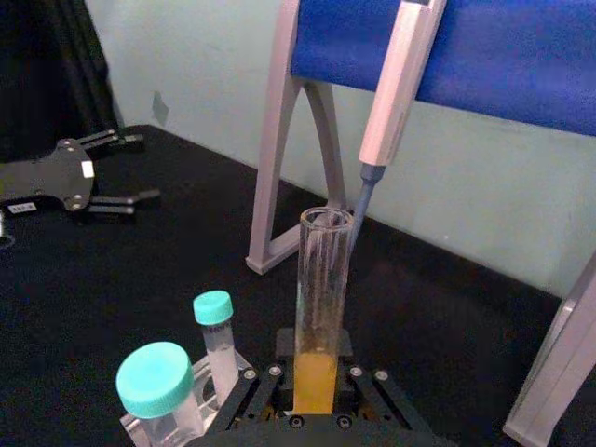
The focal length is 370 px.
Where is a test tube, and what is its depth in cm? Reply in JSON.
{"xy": [331, 233], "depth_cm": 10.9}
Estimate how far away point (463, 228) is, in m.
0.413
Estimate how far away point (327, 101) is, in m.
0.376
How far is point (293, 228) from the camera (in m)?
0.455
